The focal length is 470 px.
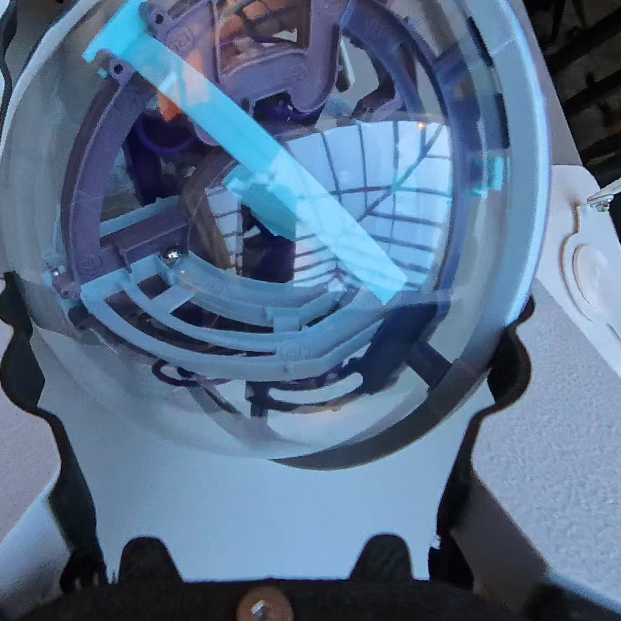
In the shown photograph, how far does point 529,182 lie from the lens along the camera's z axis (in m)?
0.102

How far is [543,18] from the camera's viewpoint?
2254mm

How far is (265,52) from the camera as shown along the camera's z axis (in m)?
0.098

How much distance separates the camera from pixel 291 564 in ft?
0.789

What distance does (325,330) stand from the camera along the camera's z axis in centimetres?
10.5

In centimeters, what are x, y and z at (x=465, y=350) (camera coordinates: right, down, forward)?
(3.4, 0.9, 10.8)

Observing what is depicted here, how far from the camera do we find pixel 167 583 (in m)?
0.053

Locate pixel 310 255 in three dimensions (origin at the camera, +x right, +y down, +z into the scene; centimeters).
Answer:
(-0.1, -1.2, 10.0)

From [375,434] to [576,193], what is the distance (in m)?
0.461

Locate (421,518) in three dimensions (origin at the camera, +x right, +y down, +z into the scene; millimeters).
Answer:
(64, 123, 293)

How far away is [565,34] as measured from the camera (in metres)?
2.309

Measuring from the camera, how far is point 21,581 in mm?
61

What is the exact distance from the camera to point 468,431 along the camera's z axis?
0.261ft

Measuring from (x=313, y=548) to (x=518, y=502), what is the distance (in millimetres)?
205
